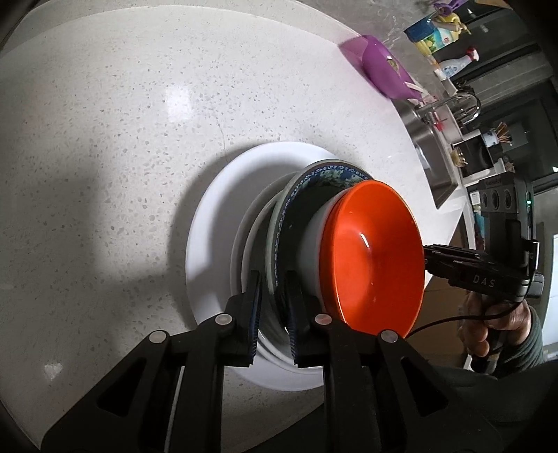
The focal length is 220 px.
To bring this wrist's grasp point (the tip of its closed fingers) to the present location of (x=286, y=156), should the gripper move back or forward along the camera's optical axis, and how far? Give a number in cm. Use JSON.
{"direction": "forward", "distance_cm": 3.4}

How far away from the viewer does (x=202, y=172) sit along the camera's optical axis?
0.157 metres

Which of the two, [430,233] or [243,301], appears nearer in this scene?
[243,301]

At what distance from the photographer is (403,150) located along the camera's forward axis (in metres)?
0.378

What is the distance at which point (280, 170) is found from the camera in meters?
0.163

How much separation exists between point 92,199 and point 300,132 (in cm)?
20.9

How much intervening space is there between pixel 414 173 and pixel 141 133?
0.482 metres

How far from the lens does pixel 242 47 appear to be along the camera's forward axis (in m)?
0.214

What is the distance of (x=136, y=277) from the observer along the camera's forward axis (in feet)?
0.387

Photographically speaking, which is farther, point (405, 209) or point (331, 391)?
point (405, 209)

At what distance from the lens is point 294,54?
0.873ft

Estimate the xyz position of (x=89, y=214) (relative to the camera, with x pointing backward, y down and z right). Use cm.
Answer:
(-10.7, -0.7, -12.6)

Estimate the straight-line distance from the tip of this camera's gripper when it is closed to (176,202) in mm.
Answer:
87

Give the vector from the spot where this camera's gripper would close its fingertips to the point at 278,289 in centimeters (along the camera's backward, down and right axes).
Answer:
(1.7, 0.0, 0.3)

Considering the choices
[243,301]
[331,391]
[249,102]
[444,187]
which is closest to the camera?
[331,391]

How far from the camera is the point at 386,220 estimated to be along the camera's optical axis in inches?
6.49

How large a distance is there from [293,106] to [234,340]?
245 millimetres

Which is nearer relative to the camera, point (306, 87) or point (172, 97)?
point (172, 97)

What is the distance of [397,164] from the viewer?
338 mm

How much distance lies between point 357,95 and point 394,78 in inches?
6.21

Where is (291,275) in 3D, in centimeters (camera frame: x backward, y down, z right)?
(-11.2, 2.7, 1.0)

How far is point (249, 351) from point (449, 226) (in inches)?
26.34

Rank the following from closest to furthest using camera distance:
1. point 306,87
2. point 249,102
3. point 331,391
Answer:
point 331,391, point 249,102, point 306,87

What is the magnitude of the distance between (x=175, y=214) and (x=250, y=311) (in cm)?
9.2

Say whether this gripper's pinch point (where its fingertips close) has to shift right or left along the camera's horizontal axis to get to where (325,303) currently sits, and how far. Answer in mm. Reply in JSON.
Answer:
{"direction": "right", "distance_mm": 27}

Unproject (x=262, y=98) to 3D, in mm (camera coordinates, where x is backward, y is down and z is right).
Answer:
(-206, -139, -12)

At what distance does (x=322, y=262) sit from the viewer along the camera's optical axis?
105 mm
